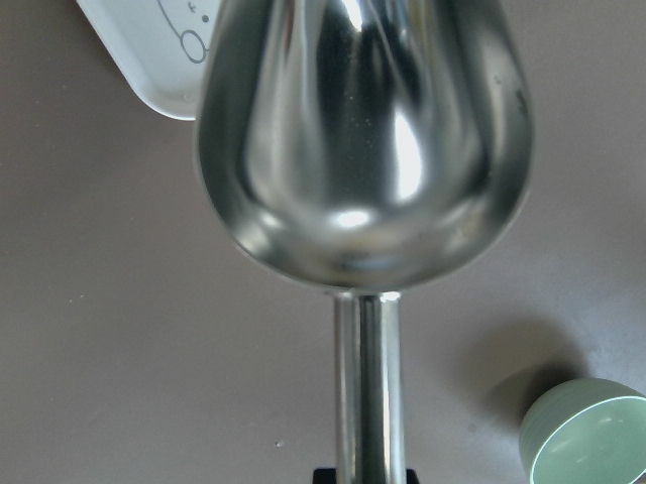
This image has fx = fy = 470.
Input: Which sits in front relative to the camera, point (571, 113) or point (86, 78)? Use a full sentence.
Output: Looking at point (571, 113) and point (86, 78), what sits nearer the lens is point (86, 78).
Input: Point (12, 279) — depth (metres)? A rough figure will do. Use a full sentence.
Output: Judging by eye, point (12, 279) is 0.31 m from the camera.
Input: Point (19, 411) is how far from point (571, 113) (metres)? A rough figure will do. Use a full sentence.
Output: The distance separating point (571, 113) and point (19, 411) is roughly 0.47 m.
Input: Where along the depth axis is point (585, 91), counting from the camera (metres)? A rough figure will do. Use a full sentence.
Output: Looking through the camera, point (585, 91) is about 0.34 m away.
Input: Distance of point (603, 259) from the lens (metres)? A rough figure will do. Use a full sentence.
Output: Seen from the camera, point (603, 259) lies at a depth of 0.40 m.
